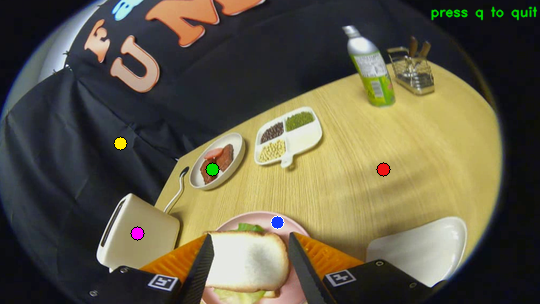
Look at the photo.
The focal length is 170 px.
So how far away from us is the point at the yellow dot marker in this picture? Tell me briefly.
The depth is 756 mm.
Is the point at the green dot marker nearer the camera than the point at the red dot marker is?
no
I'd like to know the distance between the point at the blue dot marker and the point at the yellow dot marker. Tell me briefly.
About 1047 mm apart.
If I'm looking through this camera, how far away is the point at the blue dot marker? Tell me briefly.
That's 225 mm.
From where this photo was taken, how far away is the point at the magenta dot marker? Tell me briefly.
I'd estimate 234 mm.
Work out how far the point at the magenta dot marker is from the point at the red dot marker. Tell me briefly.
About 447 mm apart.
